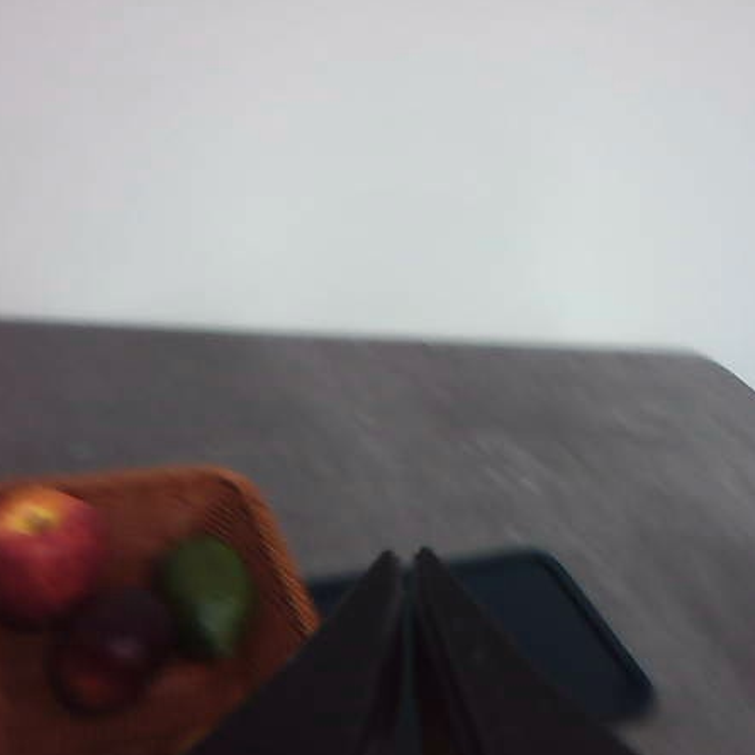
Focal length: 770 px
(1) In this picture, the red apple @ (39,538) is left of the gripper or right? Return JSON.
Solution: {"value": "left"}
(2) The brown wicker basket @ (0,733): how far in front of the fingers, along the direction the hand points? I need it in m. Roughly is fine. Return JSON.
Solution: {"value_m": 0.20}
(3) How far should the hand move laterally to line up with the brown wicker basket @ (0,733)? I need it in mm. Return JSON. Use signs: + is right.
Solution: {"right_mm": -207}
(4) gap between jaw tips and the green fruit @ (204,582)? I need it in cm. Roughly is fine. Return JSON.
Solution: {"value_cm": 36}
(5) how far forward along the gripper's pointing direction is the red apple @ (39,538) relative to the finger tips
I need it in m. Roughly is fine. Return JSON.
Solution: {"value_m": 0.26}
